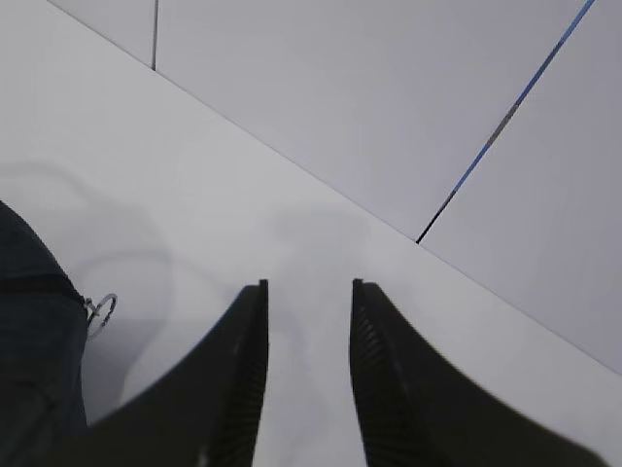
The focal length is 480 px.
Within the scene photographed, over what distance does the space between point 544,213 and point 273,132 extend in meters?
0.304

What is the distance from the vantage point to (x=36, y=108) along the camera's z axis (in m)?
0.521

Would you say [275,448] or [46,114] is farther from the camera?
[46,114]

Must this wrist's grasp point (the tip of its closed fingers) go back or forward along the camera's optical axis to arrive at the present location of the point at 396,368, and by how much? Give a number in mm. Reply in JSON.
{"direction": "back", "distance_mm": 41}

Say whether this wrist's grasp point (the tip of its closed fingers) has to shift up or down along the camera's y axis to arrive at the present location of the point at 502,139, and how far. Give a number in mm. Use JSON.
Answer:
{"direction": "up", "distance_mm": 93}

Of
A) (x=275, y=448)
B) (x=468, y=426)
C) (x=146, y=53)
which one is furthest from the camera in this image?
(x=146, y=53)

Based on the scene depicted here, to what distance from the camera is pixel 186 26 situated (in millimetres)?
553

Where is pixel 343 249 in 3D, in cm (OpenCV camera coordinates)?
(3.2, 3.6, 50.4)

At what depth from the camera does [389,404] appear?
79 millimetres

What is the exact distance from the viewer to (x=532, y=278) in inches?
19.09

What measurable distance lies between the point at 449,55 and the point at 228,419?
0.402m

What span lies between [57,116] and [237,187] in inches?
8.22

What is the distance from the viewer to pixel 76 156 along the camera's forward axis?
1.613 feet

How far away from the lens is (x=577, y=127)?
0.389 m

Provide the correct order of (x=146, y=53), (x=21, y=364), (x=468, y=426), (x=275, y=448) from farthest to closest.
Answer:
1. (x=146, y=53)
2. (x=275, y=448)
3. (x=21, y=364)
4. (x=468, y=426)

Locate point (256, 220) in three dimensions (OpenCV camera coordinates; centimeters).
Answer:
(-6.0, 0.5, 49.8)

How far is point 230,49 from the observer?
1.759ft

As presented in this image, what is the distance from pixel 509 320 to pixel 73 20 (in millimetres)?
663

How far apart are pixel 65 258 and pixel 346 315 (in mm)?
253

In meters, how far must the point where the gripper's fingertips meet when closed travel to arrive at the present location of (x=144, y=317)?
0.311

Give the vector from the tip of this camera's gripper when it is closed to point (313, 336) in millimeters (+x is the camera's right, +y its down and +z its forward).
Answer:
(1, 82, 304)

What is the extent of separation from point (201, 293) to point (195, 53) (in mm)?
300

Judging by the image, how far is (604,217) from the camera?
1.364ft

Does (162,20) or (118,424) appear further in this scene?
(162,20)

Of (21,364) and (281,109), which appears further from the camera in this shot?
(281,109)

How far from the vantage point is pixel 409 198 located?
51.1 cm

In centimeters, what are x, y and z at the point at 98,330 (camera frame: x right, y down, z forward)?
(-16.7, 9.0, 37.5)
